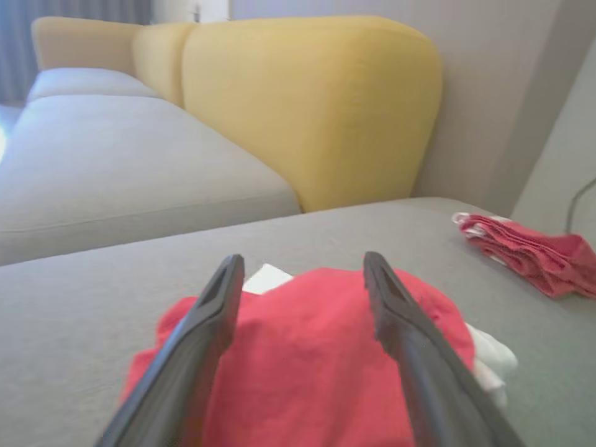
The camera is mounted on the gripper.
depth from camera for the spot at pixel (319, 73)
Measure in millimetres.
624 mm
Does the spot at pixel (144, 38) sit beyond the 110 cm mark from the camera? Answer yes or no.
Yes
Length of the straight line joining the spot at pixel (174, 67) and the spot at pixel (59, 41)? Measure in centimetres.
135.9 cm
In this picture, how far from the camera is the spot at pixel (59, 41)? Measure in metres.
2.099 m
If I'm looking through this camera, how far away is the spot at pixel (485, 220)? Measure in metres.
0.384 m
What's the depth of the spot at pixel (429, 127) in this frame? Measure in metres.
0.725 m
